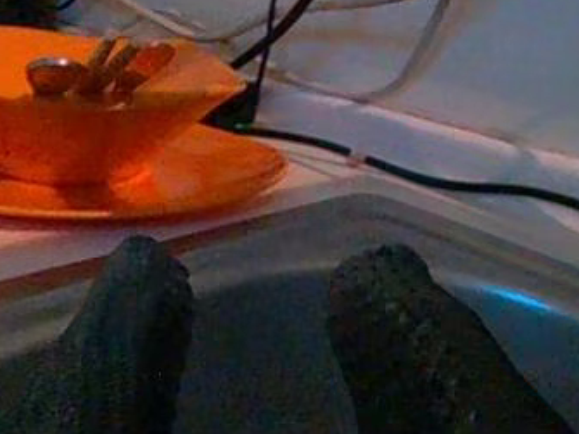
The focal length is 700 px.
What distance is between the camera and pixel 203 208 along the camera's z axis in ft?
1.09

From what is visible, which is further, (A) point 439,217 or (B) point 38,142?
(A) point 439,217

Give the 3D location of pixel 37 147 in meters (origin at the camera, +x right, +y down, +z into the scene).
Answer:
(-0.113, -0.031, 0.302)

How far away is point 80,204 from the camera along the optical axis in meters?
0.31

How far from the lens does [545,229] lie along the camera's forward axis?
38.2cm

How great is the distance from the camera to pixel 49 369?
0.07 m

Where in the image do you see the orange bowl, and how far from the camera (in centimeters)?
(56, 109), 27.6 centimeters

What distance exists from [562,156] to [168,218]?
0.22 m

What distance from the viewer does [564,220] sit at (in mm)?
386

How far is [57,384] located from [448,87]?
39.0 cm

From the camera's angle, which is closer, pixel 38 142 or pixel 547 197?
pixel 38 142

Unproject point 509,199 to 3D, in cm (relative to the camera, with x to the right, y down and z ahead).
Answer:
(12.1, -1.0, 40.5)

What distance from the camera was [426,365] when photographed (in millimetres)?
74

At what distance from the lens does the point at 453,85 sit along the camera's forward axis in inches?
16.68

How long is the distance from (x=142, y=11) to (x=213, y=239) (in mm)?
322

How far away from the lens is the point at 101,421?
2.45 inches

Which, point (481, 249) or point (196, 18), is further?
point (196, 18)

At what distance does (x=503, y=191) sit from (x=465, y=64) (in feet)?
0.25
